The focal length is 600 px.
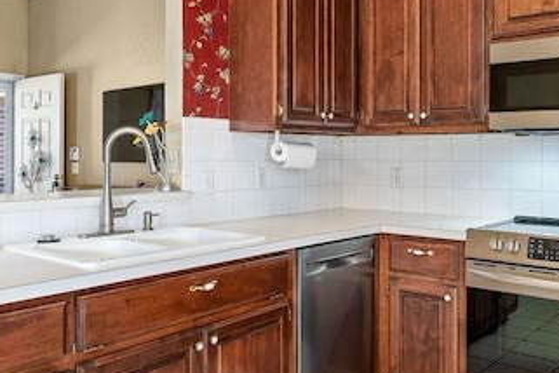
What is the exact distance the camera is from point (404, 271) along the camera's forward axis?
2.82 m

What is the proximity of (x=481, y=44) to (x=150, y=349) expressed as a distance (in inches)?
80.0

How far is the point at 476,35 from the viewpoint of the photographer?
112 inches

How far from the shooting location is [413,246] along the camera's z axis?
9.15 ft

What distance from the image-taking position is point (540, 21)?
265 centimetres

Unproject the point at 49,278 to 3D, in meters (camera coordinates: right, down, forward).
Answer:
(-0.61, 0.24, 1.55)

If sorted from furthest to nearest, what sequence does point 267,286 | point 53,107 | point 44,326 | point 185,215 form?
point 53,107, point 185,215, point 267,286, point 44,326

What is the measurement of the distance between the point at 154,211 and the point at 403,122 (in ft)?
4.47

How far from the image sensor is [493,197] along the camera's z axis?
3162 mm

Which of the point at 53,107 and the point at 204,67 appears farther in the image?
the point at 53,107

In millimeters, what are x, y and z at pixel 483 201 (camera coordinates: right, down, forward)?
(1056, 74, 3199)

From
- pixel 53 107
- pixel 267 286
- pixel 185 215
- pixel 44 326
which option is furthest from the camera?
pixel 53 107

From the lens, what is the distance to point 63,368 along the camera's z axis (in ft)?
5.22

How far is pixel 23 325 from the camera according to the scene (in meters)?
1.49

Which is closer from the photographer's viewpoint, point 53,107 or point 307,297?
point 307,297

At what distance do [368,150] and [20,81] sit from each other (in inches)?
156

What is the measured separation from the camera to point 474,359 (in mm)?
2614

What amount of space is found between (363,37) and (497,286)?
1.46 meters

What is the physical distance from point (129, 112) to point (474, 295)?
3.23 m

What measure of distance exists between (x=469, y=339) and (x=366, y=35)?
62.9 inches

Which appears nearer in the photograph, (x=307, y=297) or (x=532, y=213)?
(x=307, y=297)

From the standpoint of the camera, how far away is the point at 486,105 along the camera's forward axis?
9.25 feet

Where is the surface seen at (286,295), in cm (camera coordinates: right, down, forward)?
(2, 43, 238)
